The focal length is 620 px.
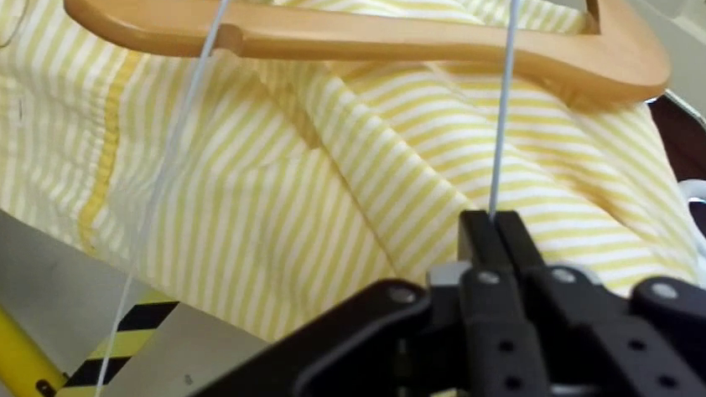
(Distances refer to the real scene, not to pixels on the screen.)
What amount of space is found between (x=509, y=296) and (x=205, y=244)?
0.686 feet

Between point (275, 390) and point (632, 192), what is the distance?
255mm

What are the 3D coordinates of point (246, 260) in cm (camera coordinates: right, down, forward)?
(-5.1, 3.0, 30.2)

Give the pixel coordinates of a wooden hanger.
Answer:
[380, 38]

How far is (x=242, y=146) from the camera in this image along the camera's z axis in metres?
0.281

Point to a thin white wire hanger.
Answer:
(509, 52)

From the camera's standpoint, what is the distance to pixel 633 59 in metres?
0.297

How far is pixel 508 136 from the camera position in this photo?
28.6cm

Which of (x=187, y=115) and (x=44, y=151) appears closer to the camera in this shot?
(x=187, y=115)

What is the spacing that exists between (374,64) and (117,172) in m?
0.144

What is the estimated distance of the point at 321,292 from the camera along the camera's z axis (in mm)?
285

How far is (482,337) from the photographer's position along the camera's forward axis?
0.327 ft

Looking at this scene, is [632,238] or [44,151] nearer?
[632,238]

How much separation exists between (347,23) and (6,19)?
16.0 cm

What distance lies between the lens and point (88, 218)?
0.330 metres

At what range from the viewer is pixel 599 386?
3.83 inches

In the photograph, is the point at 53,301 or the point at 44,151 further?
the point at 53,301

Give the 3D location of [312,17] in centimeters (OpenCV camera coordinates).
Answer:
(-1.5, -6.9, 23.1)

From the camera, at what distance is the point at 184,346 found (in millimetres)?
1625
